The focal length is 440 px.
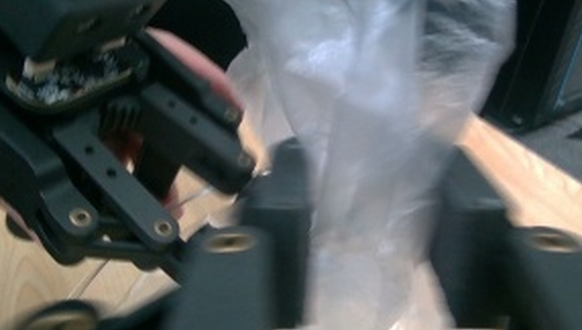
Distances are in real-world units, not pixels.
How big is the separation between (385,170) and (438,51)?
0.090ft

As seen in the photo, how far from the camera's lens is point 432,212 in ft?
0.30

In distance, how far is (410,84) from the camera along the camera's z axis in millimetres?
89

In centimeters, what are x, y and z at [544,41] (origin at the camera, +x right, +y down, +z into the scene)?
(75.3, -36.6, 123.7)

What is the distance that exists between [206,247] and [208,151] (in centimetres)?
10.3

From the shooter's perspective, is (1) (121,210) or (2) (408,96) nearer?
(2) (408,96)

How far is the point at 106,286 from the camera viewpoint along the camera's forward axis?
1.169 ft

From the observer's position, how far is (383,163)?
0.298 ft

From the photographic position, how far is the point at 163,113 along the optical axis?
17.1cm

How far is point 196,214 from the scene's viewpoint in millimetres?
405

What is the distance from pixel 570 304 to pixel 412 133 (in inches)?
1.71

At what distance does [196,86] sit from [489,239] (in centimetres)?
13.7

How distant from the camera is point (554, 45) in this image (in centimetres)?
123.4

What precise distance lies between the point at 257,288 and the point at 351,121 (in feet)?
0.14

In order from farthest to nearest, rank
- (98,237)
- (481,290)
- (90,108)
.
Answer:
(90,108)
(98,237)
(481,290)

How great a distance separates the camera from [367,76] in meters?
0.09

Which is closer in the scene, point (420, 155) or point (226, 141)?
point (420, 155)

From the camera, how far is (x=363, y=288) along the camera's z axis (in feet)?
0.33

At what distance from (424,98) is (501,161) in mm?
400

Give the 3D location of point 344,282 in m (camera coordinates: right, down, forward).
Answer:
(0.012, 0.026, 0.100)

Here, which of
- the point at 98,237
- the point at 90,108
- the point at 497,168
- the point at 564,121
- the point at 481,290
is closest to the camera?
the point at 481,290

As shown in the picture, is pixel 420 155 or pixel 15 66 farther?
pixel 15 66

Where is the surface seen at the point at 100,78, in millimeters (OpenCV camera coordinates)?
(-67, -31, 161)
